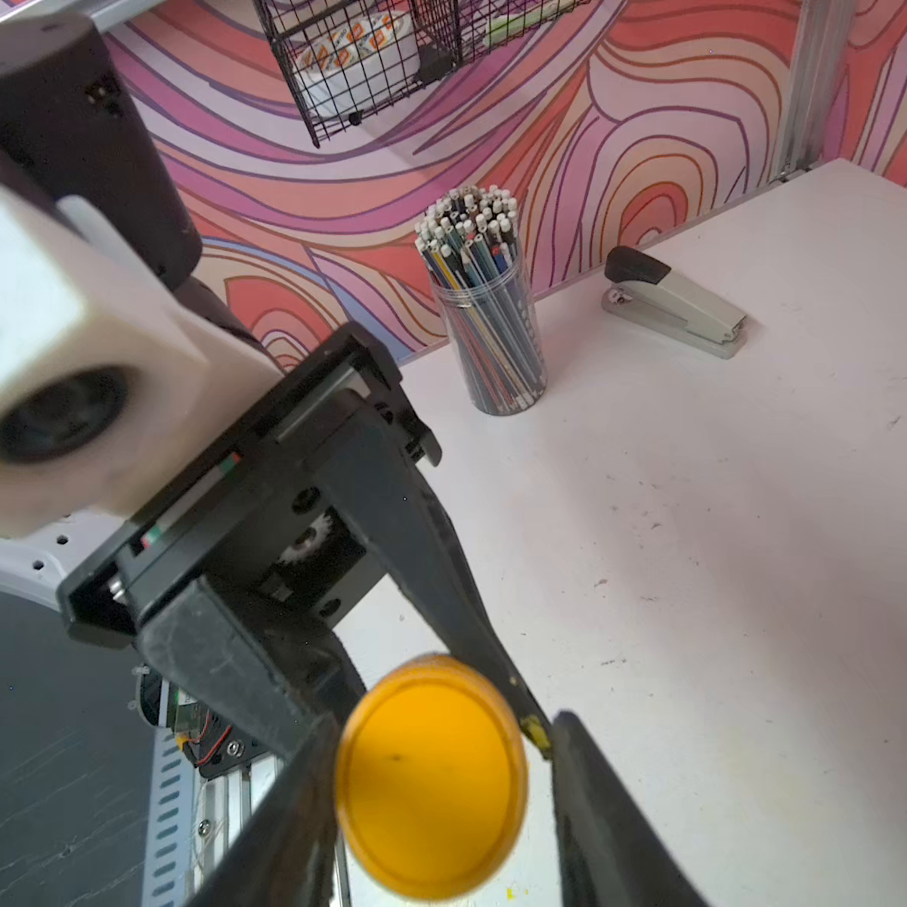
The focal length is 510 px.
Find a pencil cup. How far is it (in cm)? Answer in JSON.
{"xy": [487, 313], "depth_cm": 43.4}
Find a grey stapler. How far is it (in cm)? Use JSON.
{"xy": [654, 297], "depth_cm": 50.1}
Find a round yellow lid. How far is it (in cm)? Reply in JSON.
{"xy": [432, 750], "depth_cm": 8.7}
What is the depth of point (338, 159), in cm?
52.4
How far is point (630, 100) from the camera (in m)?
0.559
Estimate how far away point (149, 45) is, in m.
0.429
